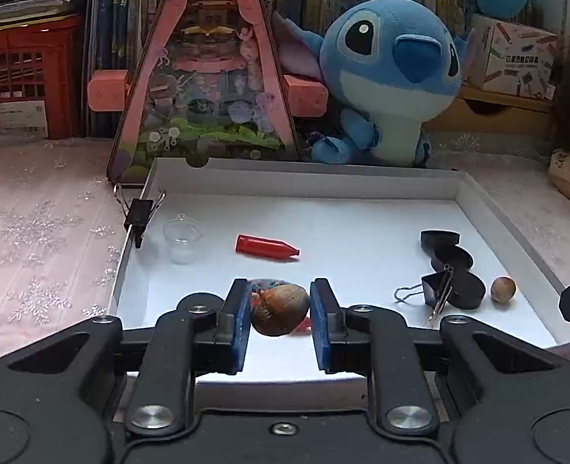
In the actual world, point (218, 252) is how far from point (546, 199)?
392 mm
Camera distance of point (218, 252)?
322 mm
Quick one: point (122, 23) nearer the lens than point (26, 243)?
no
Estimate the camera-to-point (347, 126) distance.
406 mm
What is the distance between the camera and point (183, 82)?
360 mm
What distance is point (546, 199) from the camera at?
459 mm
